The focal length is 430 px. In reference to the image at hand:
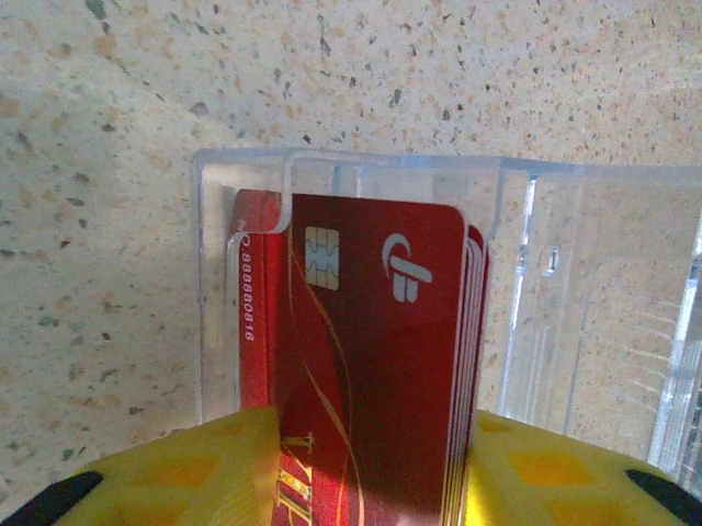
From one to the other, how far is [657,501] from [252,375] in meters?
0.072

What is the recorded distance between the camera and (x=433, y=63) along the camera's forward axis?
0.122 m

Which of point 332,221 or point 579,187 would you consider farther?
point 579,187

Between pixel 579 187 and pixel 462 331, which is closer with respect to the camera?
pixel 462 331

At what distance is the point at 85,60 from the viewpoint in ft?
0.246

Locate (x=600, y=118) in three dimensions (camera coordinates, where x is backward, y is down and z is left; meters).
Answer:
(-0.182, -0.064, -0.106)

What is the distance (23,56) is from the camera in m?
0.070

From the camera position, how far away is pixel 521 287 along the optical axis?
171 millimetres

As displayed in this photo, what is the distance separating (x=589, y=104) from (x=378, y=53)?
4.42 inches

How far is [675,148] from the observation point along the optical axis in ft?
0.775

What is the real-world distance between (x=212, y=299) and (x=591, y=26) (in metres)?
0.175

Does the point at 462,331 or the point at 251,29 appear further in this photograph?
the point at 251,29

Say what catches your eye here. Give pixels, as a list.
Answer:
- clear case (570,285)

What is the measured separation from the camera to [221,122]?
0.091m

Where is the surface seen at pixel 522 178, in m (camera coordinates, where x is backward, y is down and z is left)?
(-0.158, -0.033, -0.063)

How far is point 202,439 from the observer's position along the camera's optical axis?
7.4 centimetres

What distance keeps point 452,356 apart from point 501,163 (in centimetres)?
10.6

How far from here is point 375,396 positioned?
0.236 feet
